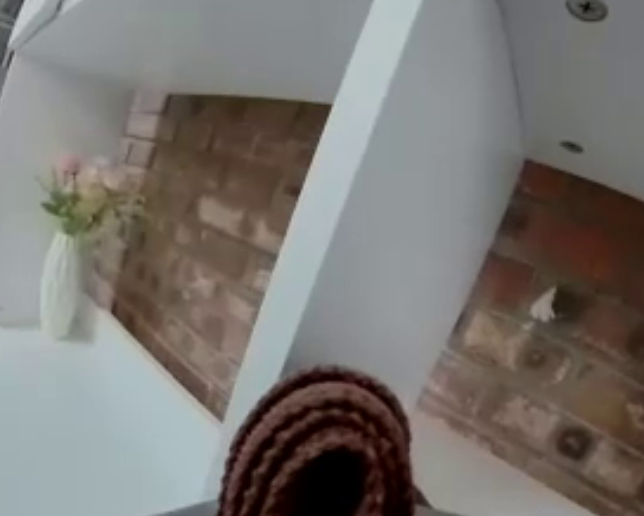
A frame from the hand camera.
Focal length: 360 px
Comparing point <316, 228> with point <10, 102>, the object at greater depth is point <10, 102>.
Point <398, 254> is at a depth of 0.130 m.
Measured in 3D, the distance from the brick wall at pixel <612, 382> to point <316, 228> is 0.347 m.
Relative to the camera, the brick wall at pixel <612, 382> sits at a depth of 0.271 m.
Along the camera's viewing axis, point <74, 100> is 0.562 m out.
